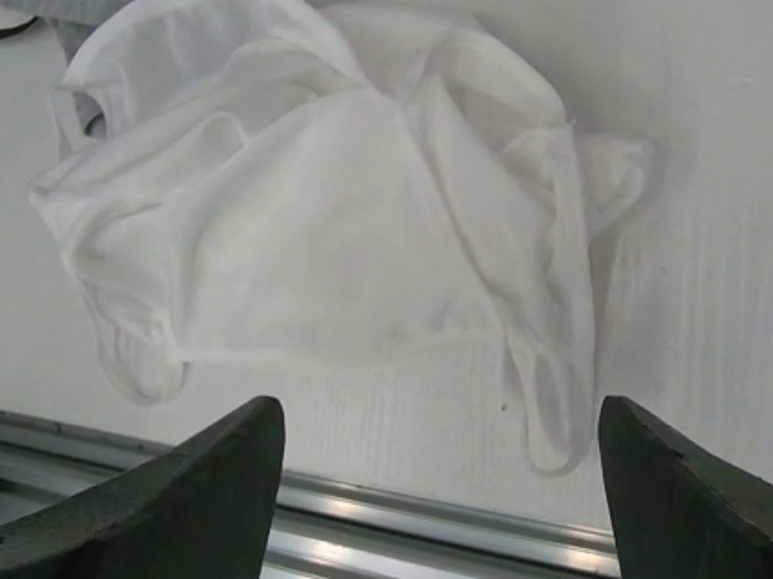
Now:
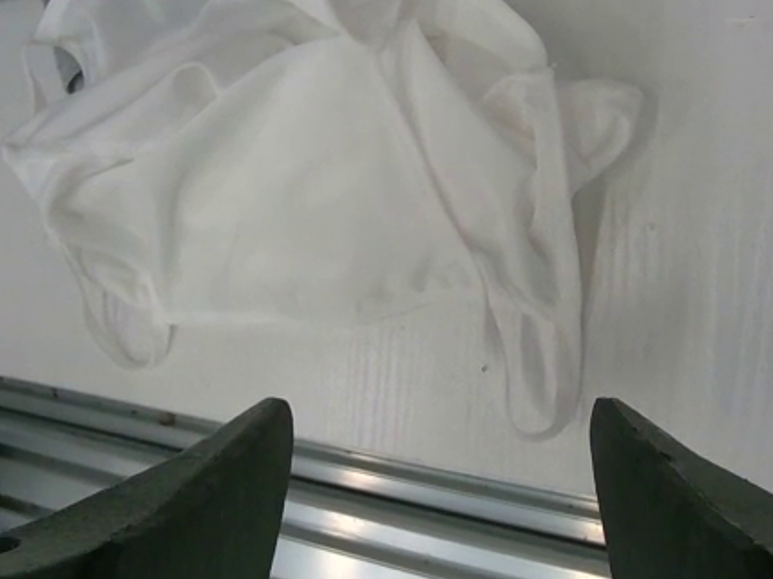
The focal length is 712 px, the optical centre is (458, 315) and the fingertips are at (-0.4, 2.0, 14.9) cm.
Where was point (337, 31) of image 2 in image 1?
[362, 84]
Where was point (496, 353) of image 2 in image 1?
[515, 393]
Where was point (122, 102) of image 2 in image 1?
[152, 149]
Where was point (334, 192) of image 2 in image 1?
[356, 237]
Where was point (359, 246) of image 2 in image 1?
[380, 289]
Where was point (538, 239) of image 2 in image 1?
[555, 284]
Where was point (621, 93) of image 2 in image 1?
[635, 146]
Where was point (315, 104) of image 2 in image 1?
[340, 152]
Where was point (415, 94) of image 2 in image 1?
[438, 146]
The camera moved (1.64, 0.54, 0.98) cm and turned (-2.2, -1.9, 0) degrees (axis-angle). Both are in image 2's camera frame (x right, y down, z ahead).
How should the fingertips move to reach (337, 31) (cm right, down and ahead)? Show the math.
Match in image 1: (362, 84)
Lens distortion: small
With the camera's turn undone = (362, 84) rotated by (2.2, 1.9, 0) degrees = (385, 54)
Shift in x = 385 - 337 = 48 px
Pixels from centre = 385 - 458 = -73 px
Depth = (focal length * move right - pixels from centre * move ahead) / shift = (712 * 1.64 - (-73) * 0.98) / 48 = (1167.68 - (-71.54)) / 48 = 1239.22 / 48 = 25.8 cm
Right of the camera = (x - centre x) * depth / focal length = (337 - 458) * 25.8 / 712 = -4.4 cm
Down from the camera = (y - centre y) * depth / focal length = (31 - 315) * 25.8 / 712 = -10.3 cm
Offset = (right, down, depth) - fingertips = (-4.4, -10.3, 25.8) - (-0.4, 2.0, 14.9) = (-4.0, -12.3, 10.9) cm
Between the fingers? no
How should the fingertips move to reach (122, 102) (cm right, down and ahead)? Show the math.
Match in image 1: (152, 149)
Lens distortion: small
With the camera's turn undone = (152, 149) rotated by (2.2, 1.9, 0) degrees = (177, 122)
Shift in x = 177 - 122 = 55 px
Pixels from centre = 177 - 458 = -281 px
Depth = (focal length * move right - pixels from centre * move ahead) / shift = (712 * 1.64 - (-281) * 0.98) / 55 = (1167.68 - (-275.38)) / 55 = 1443.06 / 55 = 26.2 cm
Right of the camera = (x - centre x) * depth / focal length = (122 - 458) * 26.2 / 712 = -12.4 cm
Down from the camera = (y - centre y) * depth / focal length = (102 - 315) * 26.2 / 712 = -7.8 cm
Offset = (right, down, depth) - fingertips = (-12.4, -7.8, 26.2) - (-0.4, 2.0, 14.9) = (-12.0, -9.8, 11.3) cm
Between the fingers? no
